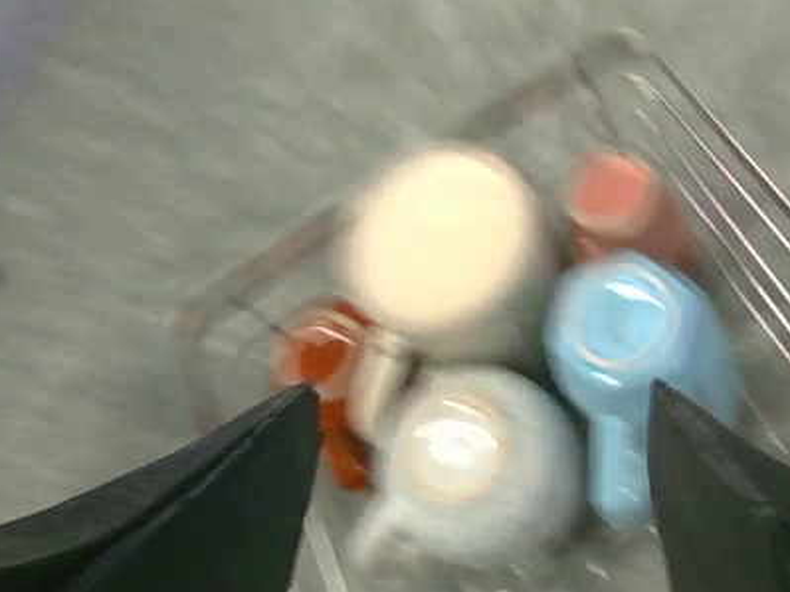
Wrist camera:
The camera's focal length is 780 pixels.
Compared with the jaws, the light blue mug at [630, 325] is off to the right.
The large cream mug at [448, 246] appears at a camera distance of 38 centimeters.
Along the tool axis, the white mug at [480, 464] sits beyond the tool tip by 9 centimeters.
Counting only the direction the gripper points, the light blue mug at [630, 325] is ahead of the jaw tips by 12 centimeters.
